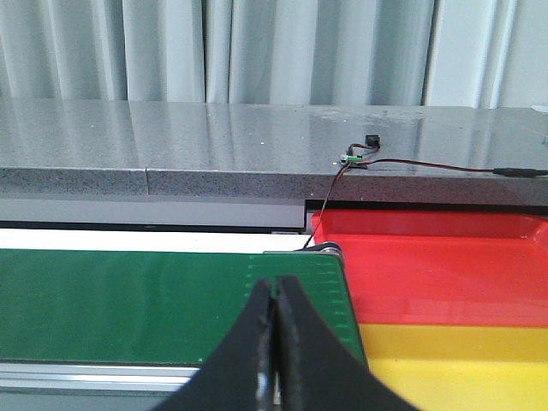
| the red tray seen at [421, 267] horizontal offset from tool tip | Right by 18.0 cm |
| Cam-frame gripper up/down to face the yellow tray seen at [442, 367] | Down |
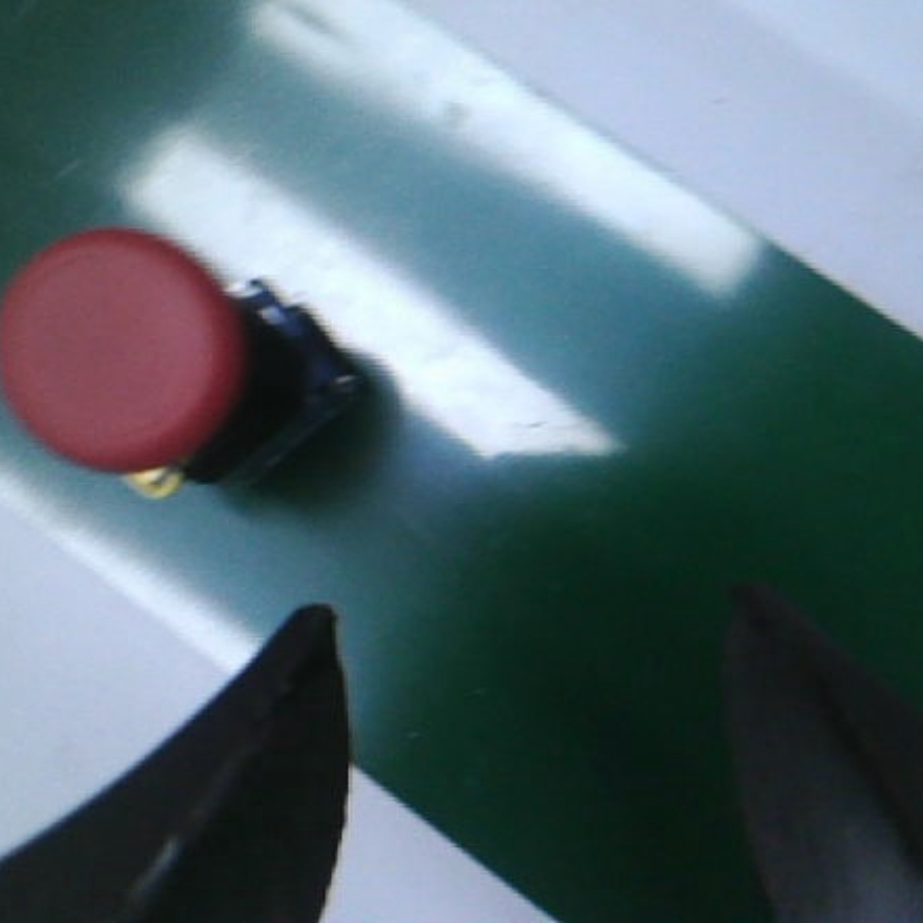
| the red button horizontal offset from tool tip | Left by 5.3 cm |
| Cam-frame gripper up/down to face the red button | Up |
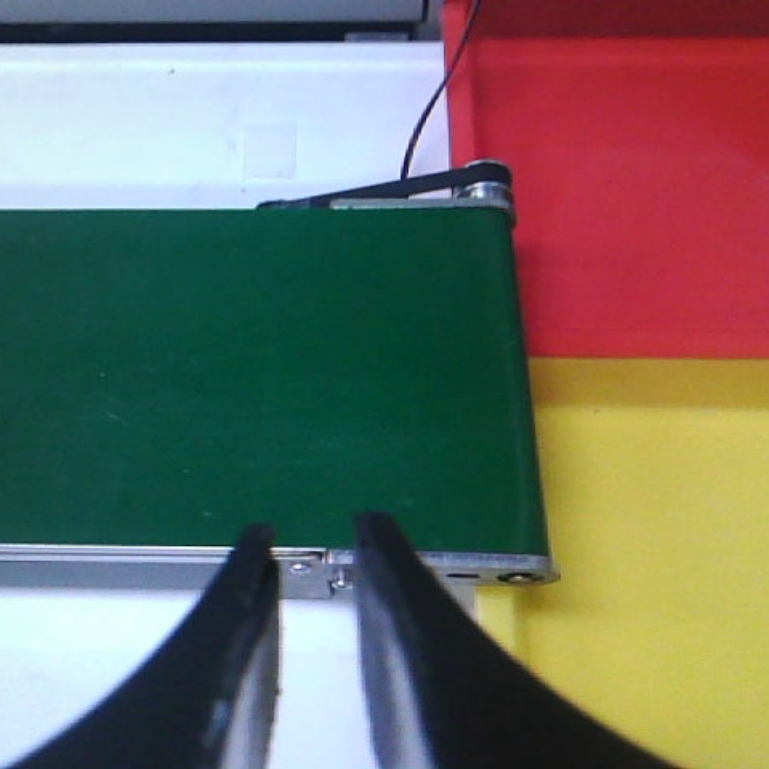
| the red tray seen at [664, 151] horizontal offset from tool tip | Right by 18.8 cm |
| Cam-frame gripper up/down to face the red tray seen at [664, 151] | Up |
